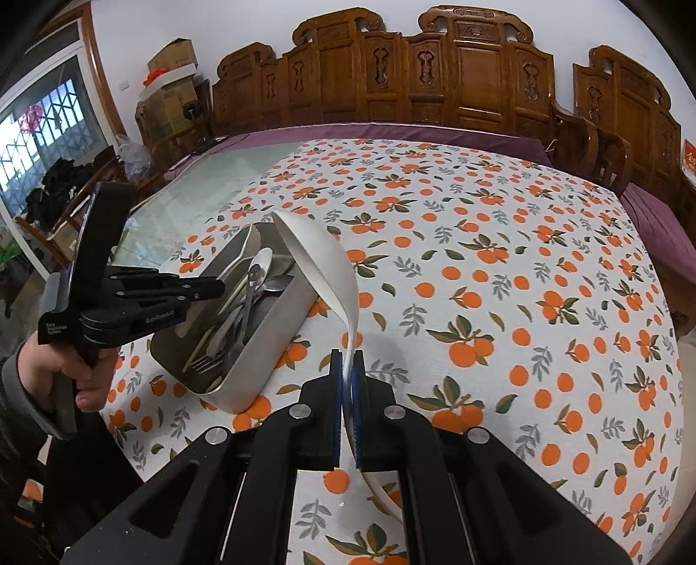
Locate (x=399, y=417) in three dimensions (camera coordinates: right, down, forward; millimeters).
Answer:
(16, 38, 75)

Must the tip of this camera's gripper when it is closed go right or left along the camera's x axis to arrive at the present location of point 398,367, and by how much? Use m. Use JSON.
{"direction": "right", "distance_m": 0.046}

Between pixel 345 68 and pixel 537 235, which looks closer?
pixel 537 235

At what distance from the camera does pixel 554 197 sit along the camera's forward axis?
362mm

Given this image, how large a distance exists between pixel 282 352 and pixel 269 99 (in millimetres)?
1671

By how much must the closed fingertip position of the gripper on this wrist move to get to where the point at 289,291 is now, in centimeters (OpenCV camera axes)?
(-5.4, -3.8, 11.4)

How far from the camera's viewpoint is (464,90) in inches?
33.21

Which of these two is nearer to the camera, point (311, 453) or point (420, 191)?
point (311, 453)

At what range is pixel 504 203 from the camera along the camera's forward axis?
36.4cm

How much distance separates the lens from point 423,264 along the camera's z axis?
0.31 meters

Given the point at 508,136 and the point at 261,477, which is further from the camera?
the point at 508,136

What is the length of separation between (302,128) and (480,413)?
1472 mm

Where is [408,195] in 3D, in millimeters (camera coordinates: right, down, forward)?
(101, -159, 408)

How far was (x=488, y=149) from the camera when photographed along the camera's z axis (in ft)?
2.53

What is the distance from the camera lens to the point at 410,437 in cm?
6.6

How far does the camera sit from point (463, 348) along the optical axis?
0.23 metres

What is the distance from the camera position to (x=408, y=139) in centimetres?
88.3

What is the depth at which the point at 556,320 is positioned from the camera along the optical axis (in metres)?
0.22

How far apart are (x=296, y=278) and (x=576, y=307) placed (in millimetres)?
316

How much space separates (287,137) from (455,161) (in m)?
0.97

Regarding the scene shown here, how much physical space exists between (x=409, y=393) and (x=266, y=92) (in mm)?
1775

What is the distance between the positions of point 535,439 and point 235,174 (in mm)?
796

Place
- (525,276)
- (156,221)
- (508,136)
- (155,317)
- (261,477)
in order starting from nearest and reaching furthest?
(261,477)
(155,317)
(525,276)
(156,221)
(508,136)

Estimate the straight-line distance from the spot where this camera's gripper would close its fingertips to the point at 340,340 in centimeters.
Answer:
13.0

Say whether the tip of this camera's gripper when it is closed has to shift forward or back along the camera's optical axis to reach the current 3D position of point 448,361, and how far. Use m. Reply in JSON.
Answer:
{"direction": "forward", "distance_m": 0.095}

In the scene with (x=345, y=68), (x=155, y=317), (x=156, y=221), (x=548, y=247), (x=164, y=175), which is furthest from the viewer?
(x=164, y=175)

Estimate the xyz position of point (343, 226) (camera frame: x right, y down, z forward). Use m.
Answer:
(-0.004, -0.096, 0.375)
